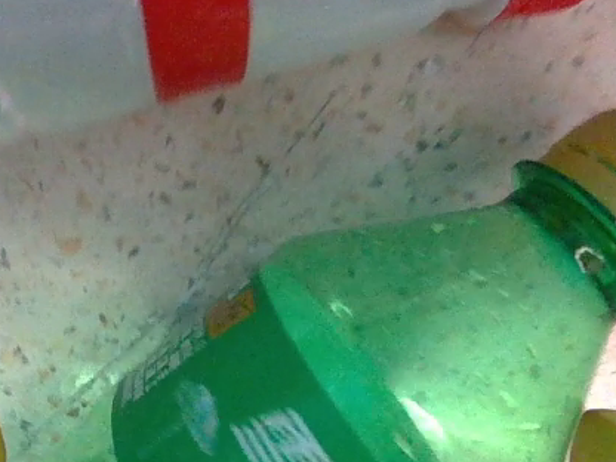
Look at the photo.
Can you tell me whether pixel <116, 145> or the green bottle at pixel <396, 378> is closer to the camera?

The green bottle at pixel <396, 378>.

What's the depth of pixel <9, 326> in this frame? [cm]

12.1 cm.

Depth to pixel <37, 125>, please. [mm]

83 mm.

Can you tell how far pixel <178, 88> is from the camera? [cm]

8.5 cm.

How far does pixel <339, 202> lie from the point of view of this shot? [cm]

12.3 cm.

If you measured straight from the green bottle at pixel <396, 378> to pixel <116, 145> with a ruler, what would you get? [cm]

7.5 cm.

